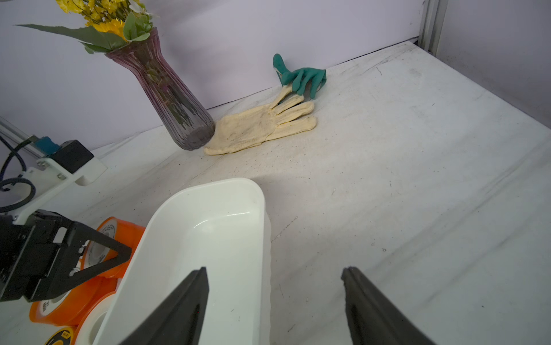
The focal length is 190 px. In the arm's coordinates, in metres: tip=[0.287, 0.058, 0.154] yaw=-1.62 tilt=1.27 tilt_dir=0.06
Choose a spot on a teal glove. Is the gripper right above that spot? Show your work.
Teal glove: at (301, 76)
Spot straight below the gripper: (317, 329)
Offset right in the picture ≈ 0.037 m (as if seen from straight overhead; perspective puts the point's pixel left of the landing spot)
Offset up in the picture ≈ 0.389 m
Picture right, in the arm's axes = (cos(yaw), sin(yaw)) = (cos(-1.62), sin(-1.62)) = (-0.049, -0.999)
Picture up, in the arm's axes = (-sin(yaw), cos(yaw)) = (0.999, -0.049)
Move = offset right * picture right + offset up * picture up = 0.037 * (-0.049, -0.999) + 0.389 * (0.999, -0.049) = (0.387, -0.056) m
Goal = tip + move = (0.287, 0.058) + (0.387, -0.056) = (0.674, 0.002) m
Length of the move = sqrt(0.387^2 + (-0.056)^2) = 0.391 m
Lined up (within 0.02 m)? 0.391 >= 0.02, so no
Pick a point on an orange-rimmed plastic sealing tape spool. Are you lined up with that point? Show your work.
Orange-rimmed plastic sealing tape spool: at (121, 230)
Spot straight below the gripper: (317, 329)
Offset right in the picture ≈ -0.240 m
Offset up in the picture ≈ 0.097 m
Picture right, in the arm's axes = (cos(yaw), sin(yaw)) = (cos(-1.62), sin(-1.62)) = (-0.049, -0.999)
Picture up, in the arm's axes = (-sin(yaw), cos(yaw)) = (0.999, -0.049)
Move = offset right * picture right + offset up * picture up = -0.240 * (-0.049, -0.999) + 0.097 * (0.999, -0.049) = (0.109, 0.235) m
Goal = tip + move = (0.287, 0.058) + (0.109, 0.235) = (0.396, 0.293) m
Length of the move = sqrt(0.109^2 + 0.235^2) = 0.259 m
Lined up (within 0.02 m)? 0.259 >= 0.02, so no
